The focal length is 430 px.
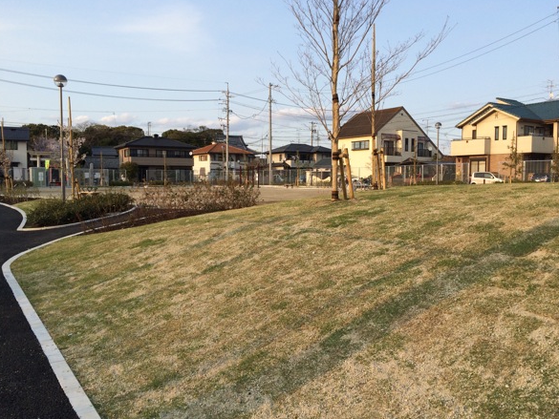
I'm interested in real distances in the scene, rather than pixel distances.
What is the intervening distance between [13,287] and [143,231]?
4114 mm

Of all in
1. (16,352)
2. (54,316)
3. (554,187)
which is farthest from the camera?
(554,187)

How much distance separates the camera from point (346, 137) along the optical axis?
56545mm

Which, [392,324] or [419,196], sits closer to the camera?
[392,324]

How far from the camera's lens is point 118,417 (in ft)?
11.2

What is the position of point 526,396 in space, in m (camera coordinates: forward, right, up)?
(2.79, 1.60, -1.21)

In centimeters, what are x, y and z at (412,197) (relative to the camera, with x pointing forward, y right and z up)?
(1001, 309, 29)

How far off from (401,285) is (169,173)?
61696mm

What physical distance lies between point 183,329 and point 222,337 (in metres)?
0.60

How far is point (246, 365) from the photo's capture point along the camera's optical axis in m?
3.85

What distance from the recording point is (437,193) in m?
10.4

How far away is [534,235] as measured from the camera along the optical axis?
5.23 meters

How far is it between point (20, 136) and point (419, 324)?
2839 inches

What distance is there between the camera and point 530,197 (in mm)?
7697

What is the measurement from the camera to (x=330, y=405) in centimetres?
314

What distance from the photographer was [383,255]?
566cm

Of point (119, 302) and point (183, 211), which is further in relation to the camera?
point (183, 211)

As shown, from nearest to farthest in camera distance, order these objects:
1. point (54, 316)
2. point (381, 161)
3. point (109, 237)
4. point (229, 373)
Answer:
1. point (229, 373)
2. point (54, 316)
3. point (109, 237)
4. point (381, 161)

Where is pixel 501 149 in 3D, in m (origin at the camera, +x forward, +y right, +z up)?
(39.40, 20.32, 5.52)

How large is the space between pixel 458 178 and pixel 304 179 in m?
26.9

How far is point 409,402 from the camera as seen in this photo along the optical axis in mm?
2982

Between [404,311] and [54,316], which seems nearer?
[404,311]

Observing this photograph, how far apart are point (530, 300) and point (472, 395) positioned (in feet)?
4.43
